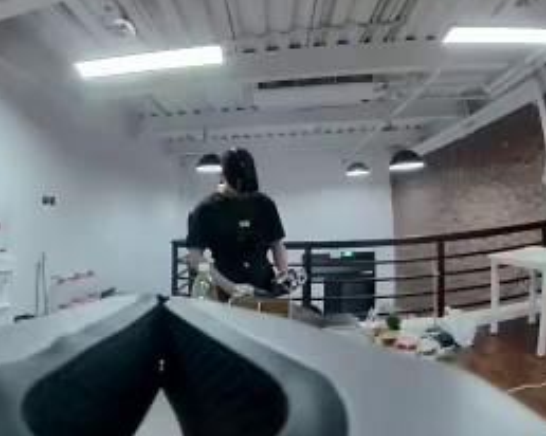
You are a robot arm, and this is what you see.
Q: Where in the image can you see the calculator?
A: The camera can't see the calculator from here.
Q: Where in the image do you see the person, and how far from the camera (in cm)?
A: (238, 227), 165 cm
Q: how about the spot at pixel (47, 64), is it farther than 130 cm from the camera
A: yes
